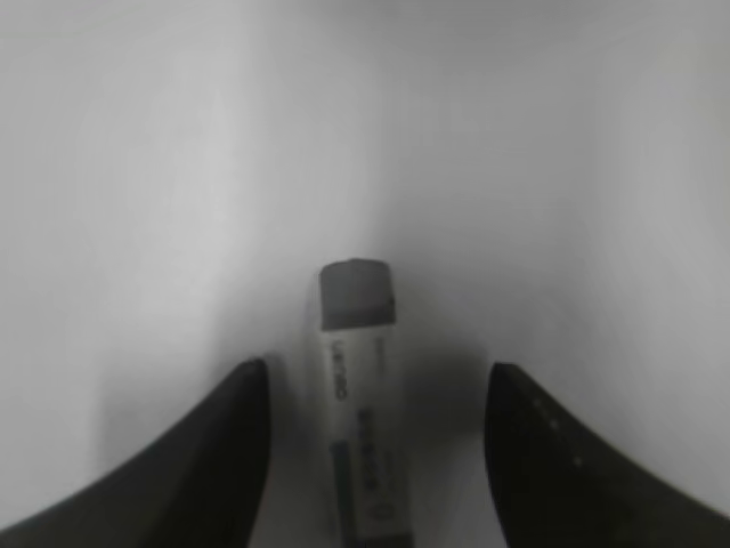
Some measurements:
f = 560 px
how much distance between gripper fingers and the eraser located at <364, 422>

0.2 in

